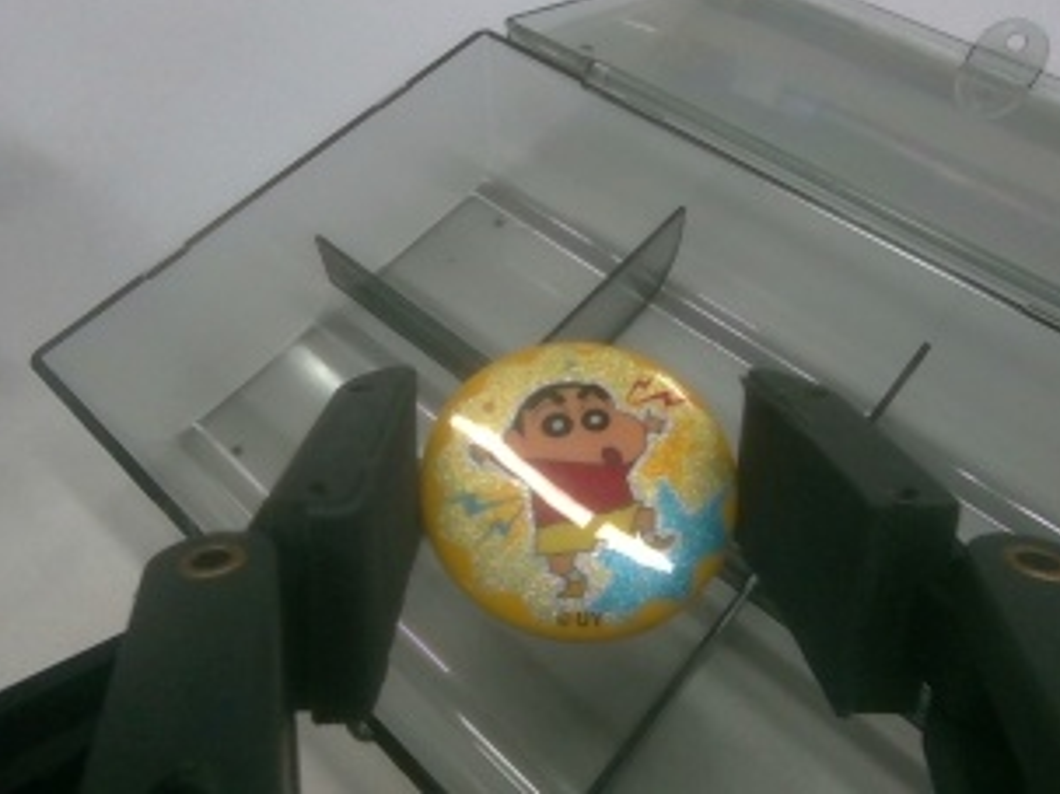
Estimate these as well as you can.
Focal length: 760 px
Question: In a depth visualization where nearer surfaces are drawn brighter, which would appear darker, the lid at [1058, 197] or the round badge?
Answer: the lid

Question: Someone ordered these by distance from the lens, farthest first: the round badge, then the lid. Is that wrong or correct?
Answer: wrong

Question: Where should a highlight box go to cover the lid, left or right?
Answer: right

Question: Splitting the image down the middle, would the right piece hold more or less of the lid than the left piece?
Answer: more

